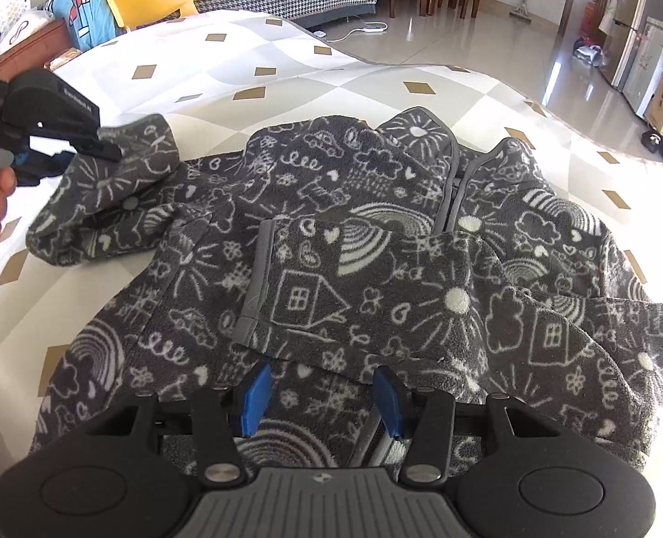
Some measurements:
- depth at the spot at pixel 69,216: 0.20 m.
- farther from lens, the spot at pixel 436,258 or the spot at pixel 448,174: The spot at pixel 448,174.
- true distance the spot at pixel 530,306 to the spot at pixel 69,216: 0.33 m.
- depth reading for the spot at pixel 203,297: 0.21 m.
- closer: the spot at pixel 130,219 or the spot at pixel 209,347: The spot at pixel 209,347.
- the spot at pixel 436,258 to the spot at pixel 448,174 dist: 0.10 m.
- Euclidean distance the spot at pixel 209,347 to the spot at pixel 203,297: 0.03 m.
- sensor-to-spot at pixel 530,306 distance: 0.19 m.
